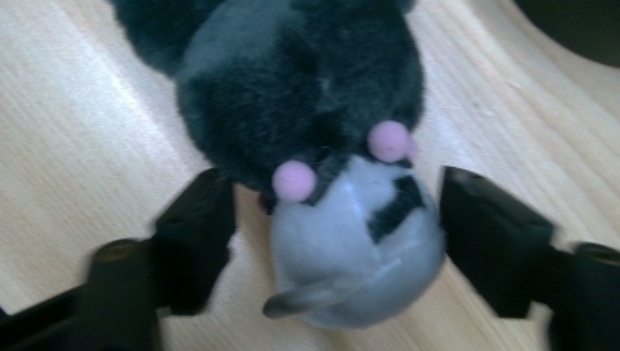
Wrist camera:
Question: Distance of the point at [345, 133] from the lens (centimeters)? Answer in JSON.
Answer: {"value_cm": 7.5}

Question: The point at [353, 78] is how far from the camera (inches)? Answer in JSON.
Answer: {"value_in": 3.4}

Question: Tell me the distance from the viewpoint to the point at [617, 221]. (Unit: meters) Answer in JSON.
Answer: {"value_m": 0.135}

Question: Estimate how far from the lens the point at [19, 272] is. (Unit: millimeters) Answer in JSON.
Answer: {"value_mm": 124}

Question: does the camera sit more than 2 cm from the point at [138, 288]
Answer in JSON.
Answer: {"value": true}

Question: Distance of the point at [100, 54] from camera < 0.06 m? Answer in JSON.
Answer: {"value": false}

